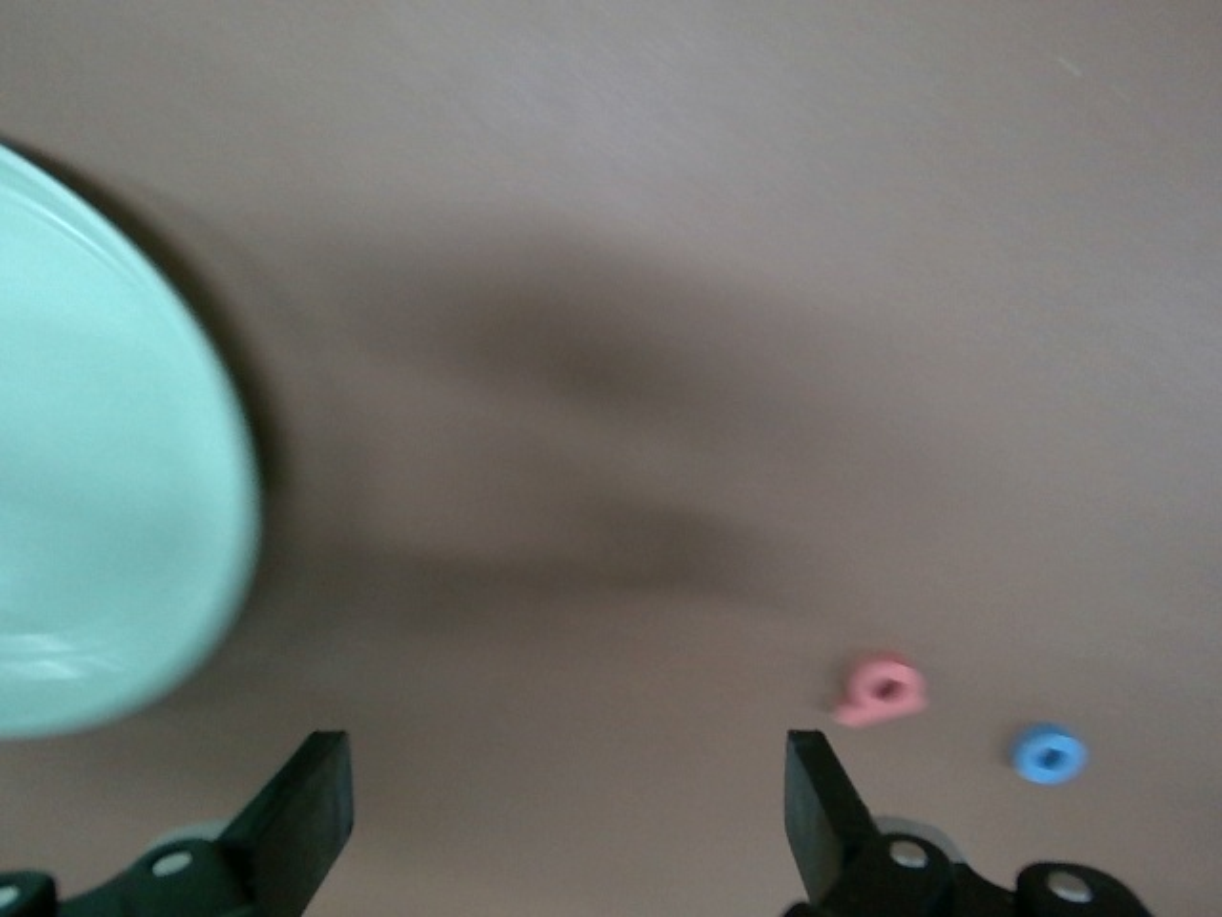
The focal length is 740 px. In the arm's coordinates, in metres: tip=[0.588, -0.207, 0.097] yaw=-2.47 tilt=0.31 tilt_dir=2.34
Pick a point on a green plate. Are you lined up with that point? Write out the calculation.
Green plate: at (128, 478)
Spot straight below the gripper: (576, 531)
Offset right in the image ~ -0.145 m
Offset up in the image ~ 0.028 m
Image right, in the arm's axes = (cos(yaw), sin(yaw)) = (cos(-2.47), sin(-2.47)) = (-0.783, -0.622)
Image up, in the arm's axes = (-sin(yaw), cos(yaw)) = (0.622, -0.783)
Move = offset right * image right + offset up * image up = -0.145 * (-0.783, -0.622) + 0.028 * (0.622, -0.783) = (0.131, 0.068) m
Target = tip + move = (0.588, -0.207) + (0.131, 0.068) = (0.719, -0.139) m
Distance to move = sqrt(0.131**2 + 0.068**2) = 0.148 m
Lined up (within 0.02 m)? 0.148 >= 0.02, so no
